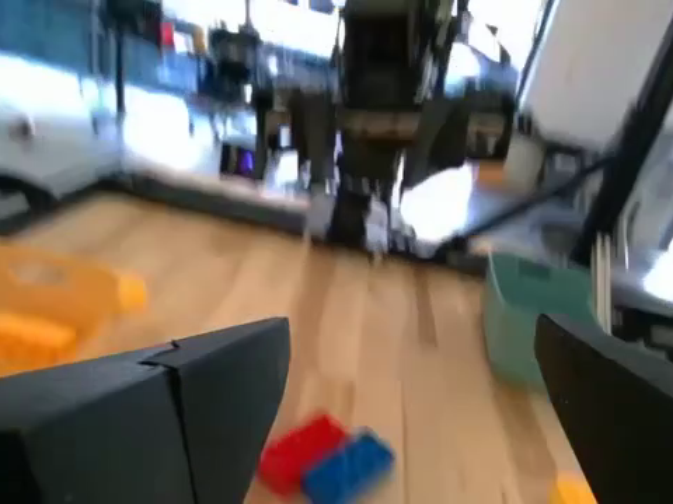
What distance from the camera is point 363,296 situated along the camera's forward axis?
0.569 metres

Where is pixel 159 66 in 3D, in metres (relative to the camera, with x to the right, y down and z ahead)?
(-1.563, -1.649, 4.155)

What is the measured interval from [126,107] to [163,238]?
4.291 meters

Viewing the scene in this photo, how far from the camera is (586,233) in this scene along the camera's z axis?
0.643 meters

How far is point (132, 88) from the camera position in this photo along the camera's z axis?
167.71 inches

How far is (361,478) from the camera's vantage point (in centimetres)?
30.3

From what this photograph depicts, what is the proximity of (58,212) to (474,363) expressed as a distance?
536 mm

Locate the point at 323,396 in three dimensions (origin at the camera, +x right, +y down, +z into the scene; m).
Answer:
(-0.011, 0.126, 0.394)

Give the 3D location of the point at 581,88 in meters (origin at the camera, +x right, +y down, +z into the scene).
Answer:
(2.291, -1.531, 4.068)

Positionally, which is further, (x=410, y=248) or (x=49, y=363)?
(x=410, y=248)

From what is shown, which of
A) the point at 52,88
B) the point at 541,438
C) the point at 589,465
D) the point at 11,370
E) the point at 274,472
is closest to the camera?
the point at 589,465

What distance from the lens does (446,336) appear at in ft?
1.705

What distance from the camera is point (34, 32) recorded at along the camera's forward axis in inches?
166.83

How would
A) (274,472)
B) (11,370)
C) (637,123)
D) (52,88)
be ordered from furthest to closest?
(52,88) → (637,123) → (11,370) → (274,472)

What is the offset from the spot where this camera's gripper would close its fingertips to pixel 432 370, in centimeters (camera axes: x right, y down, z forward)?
(8.0, 10.1, 34.8)

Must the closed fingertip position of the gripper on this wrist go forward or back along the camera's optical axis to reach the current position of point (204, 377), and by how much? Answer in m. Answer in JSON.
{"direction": "back", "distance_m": 0.036}

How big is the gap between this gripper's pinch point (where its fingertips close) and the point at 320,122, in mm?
225

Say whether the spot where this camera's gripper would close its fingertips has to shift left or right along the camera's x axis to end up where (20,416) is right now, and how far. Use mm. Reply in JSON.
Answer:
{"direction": "left", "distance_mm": 47}

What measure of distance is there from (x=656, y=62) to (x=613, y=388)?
2.180 ft

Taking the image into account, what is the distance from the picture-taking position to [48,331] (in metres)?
0.363

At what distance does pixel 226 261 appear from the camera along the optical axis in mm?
584

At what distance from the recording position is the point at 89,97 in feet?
14.116

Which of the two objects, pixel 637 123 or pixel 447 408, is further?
pixel 637 123

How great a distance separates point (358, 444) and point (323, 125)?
22.8 cm

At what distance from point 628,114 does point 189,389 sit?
0.699 m

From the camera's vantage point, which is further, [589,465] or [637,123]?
[637,123]

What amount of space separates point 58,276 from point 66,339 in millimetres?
50
